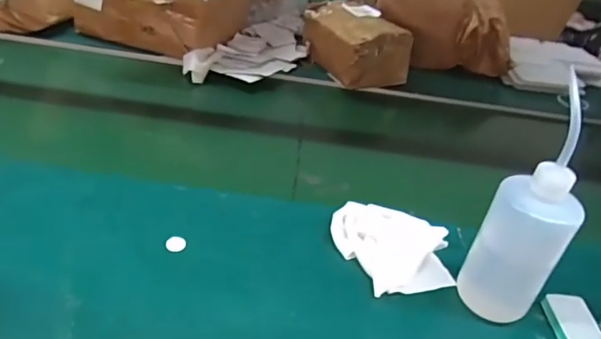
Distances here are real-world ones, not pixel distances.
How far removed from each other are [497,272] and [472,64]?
701 mm

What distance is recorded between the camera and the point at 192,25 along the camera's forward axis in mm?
905

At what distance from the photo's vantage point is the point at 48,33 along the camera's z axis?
3.137 ft

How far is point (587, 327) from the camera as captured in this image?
20.20 inches

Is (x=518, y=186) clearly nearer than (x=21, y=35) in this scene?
Yes

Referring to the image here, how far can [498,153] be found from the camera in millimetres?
868

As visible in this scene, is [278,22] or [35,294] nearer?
[35,294]

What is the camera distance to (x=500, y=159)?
854mm

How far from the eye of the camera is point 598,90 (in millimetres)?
1187

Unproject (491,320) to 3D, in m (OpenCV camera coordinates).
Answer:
(0.196, 0.156, 0.513)

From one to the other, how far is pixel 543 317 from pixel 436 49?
67.9 cm

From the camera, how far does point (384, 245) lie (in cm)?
56.7

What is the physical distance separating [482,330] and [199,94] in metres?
0.63

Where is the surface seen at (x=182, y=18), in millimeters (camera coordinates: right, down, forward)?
(-219, -280, 902)

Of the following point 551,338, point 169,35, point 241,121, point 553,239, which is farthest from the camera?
point 241,121

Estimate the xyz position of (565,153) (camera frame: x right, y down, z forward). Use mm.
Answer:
(233, -15, 439)

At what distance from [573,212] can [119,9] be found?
823 millimetres

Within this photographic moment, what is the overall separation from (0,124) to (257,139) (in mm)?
559

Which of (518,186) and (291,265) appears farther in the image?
(291,265)

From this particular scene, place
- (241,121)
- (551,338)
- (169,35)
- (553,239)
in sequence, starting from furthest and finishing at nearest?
1. (241,121)
2. (169,35)
3. (551,338)
4. (553,239)

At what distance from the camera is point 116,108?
106.5 cm

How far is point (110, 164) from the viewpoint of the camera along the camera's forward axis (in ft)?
3.61

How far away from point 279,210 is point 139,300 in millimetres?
202
